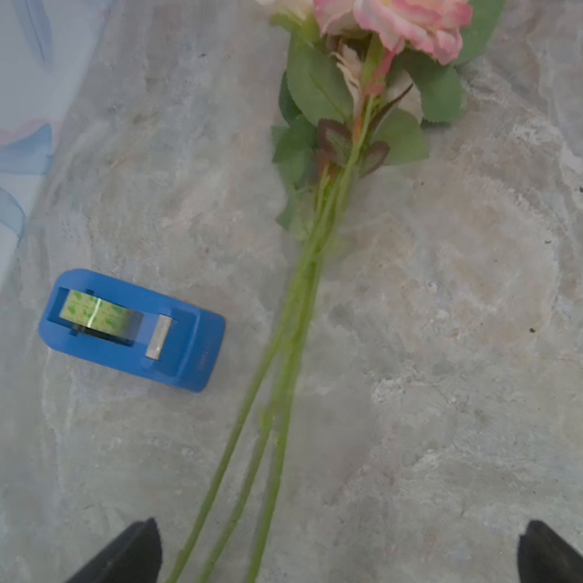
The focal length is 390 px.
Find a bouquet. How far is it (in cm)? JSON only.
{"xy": [386, 28], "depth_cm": 17.6}
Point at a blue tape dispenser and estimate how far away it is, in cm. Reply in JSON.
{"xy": [111, 322], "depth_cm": 24.5}
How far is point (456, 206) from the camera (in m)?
0.232
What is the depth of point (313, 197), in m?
0.237
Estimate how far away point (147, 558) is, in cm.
8.9
